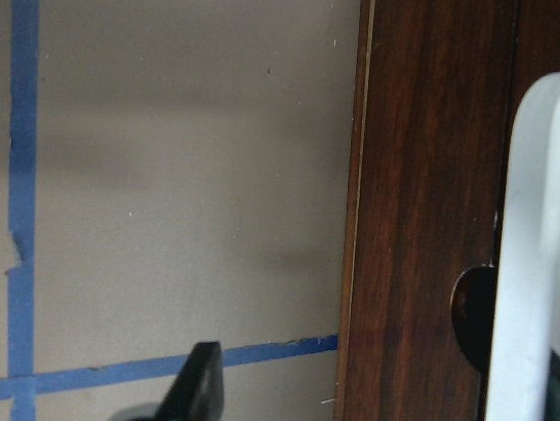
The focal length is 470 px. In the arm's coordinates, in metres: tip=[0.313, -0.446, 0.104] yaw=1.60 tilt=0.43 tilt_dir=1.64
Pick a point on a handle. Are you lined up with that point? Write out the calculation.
Handle: pixel (542, 236)
Spot straight below the gripper: (266, 268)
Gap right in the image ~ 0.021 m
Gap up in the image ~ 0.046 m
Image right, in the arm's axes = (cos(yaw), sin(yaw)) = (cos(1.60), sin(1.60)) = (-0.029, 1.000)
Image up, in the arm's axes = (-sin(yaw), cos(yaw)) = (-1.000, -0.029)
Move = gap right * image right + gap up * image up = 0.021 * (-0.029, 1.000) + 0.046 * (-1.000, -0.029) = (-0.047, 0.020) m
Target = tip + move = (0.313, -0.446) + (-0.047, 0.020) = (0.266, -0.426) m
Distance to move = sqrt((-0.047)**2 + 0.020**2) = 0.051 m
Lined up (within 0.02 m)? 0.051 >= 0.02, so no
